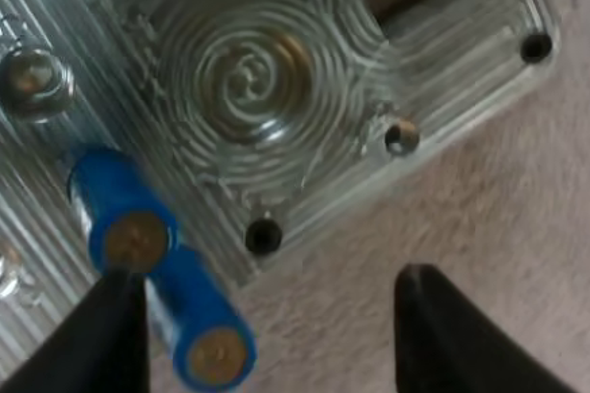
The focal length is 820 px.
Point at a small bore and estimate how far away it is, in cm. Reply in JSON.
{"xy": [265, 232], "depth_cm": 21.9}
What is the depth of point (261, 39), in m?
0.209
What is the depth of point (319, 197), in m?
0.222
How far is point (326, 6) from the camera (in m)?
0.212
